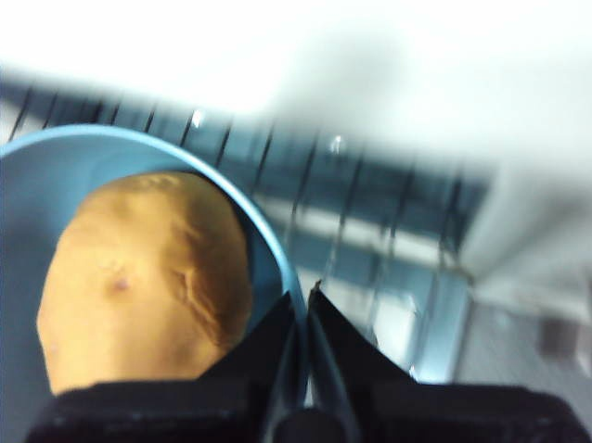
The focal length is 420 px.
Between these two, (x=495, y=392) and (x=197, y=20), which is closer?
(x=495, y=392)

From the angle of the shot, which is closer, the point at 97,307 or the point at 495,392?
the point at 495,392

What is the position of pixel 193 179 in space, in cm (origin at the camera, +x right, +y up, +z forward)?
(-3.1, 1.3, 12.9)

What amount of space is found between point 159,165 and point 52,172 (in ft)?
0.112

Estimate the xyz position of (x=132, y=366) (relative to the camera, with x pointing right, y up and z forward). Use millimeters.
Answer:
(-42, -38, 110)

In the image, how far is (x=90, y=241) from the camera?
4.55 inches

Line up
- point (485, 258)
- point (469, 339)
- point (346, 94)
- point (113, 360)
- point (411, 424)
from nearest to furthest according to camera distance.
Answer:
point (411, 424) < point (113, 360) < point (346, 94) < point (485, 258) < point (469, 339)

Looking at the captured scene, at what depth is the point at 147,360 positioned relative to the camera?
11.1cm

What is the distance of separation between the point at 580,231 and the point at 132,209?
0.126 metres

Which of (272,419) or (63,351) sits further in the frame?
(63,351)

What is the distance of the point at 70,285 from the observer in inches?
4.53

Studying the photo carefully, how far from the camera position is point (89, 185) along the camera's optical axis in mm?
146

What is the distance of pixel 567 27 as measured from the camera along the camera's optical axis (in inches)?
3.63

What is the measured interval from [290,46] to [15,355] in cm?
14.3

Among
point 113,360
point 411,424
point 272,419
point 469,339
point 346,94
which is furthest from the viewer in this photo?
point 469,339

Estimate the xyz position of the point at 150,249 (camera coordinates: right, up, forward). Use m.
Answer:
(-0.039, -0.008, 0.113)

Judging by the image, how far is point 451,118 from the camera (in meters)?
0.119

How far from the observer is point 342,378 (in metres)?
0.080

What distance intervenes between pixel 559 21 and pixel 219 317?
0.112 metres

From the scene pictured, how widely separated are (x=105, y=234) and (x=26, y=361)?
73 millimetres

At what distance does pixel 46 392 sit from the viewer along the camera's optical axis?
152mm

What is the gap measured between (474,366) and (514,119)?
0.164 m

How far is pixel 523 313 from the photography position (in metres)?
0.228
